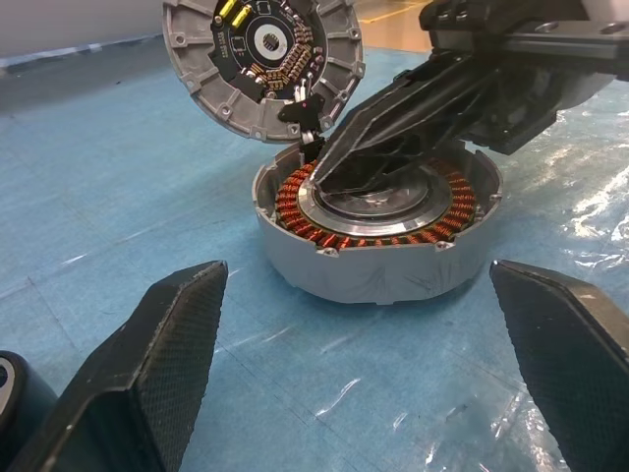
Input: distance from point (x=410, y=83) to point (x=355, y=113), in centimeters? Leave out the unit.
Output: 2.4
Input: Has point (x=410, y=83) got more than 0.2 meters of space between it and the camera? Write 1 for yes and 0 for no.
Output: 0
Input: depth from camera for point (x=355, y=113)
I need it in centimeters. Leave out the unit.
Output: 15.1
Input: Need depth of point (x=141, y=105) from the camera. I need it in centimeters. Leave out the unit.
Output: 33.9
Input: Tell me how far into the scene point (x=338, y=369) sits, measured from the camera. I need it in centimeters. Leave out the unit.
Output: 12.3
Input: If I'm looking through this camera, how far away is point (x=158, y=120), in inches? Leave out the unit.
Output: 12.1
